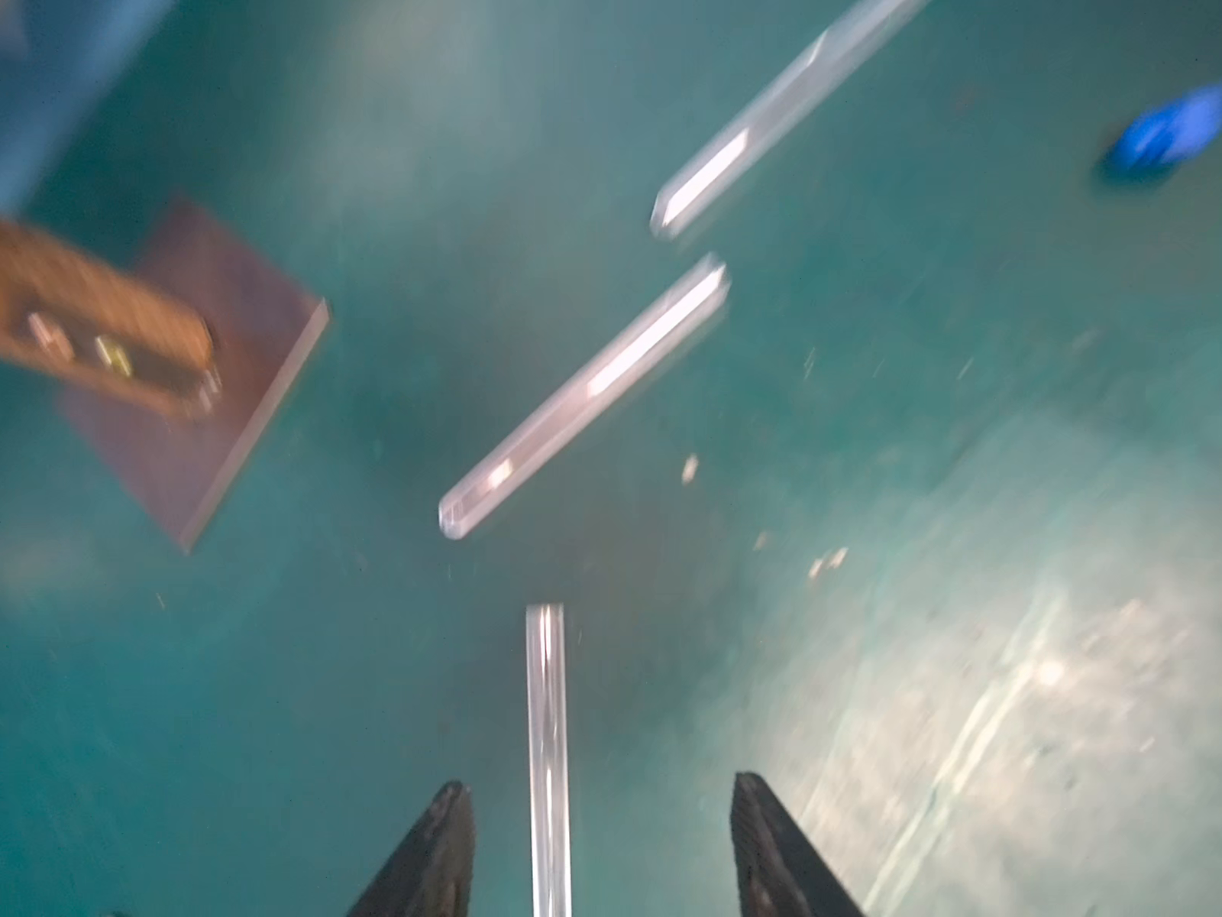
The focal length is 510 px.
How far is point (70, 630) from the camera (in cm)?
27.8
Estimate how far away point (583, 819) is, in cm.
19.8
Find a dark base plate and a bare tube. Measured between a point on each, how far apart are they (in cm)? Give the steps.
Dark base plate: pixel (177, 460), depth ≈ 26.7 cm
Bare tube: pixel (692, 300), depth ≈ 20.7 cm
Gap in the image plane ≈ 26.2 cm
Depth gap = 26.7 - 20.7 = 6.0 cm
Straight-line distance = √(gap in the image plane² + depth gap²) = √(26.2² + 6.0²) = 26.9 cm
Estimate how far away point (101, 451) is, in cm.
28.3
